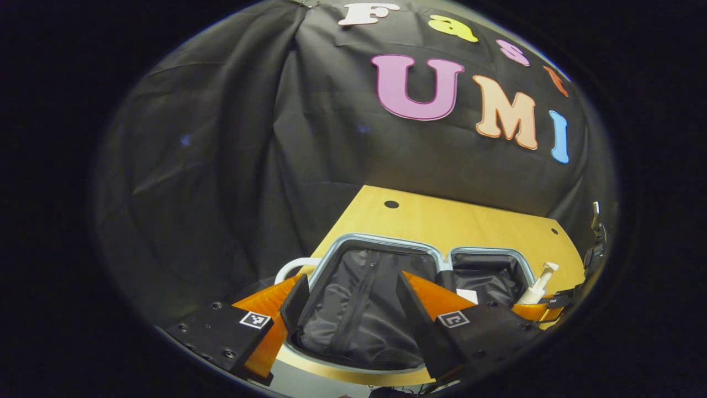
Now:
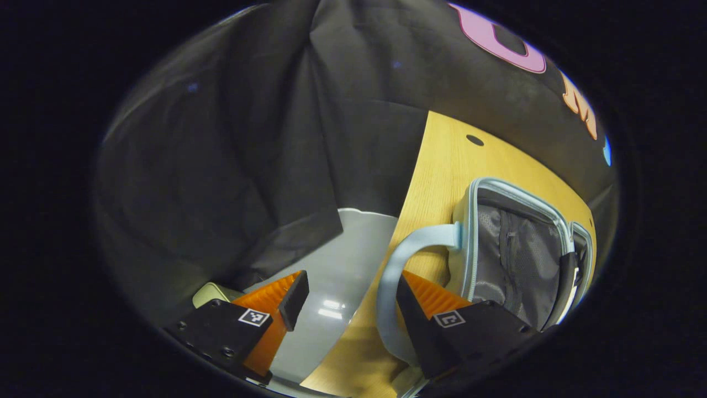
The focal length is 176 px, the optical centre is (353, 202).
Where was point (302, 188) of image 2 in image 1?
[276, 249]
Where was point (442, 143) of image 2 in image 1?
[359, 213]
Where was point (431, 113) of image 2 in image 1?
[364, 187]
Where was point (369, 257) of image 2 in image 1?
hidden
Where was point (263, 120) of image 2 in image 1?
[246, 200]
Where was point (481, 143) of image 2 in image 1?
[397, 206]
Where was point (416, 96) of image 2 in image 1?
[351, 174]
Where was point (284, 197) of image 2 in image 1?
[262, 255]
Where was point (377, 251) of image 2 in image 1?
hidden
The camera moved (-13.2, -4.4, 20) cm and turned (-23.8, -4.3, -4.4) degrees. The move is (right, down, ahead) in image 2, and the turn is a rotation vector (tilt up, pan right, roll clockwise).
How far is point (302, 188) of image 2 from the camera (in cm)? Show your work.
Same point in image 1: (276, 249)
Lens distortion: too large to triangulate
Depth ≈ 63.8 cm
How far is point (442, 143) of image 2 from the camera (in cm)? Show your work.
Same point in image 1: (359, 213)
Lens distortion: too large to triangulate
Depth ≈ 33.5 cm
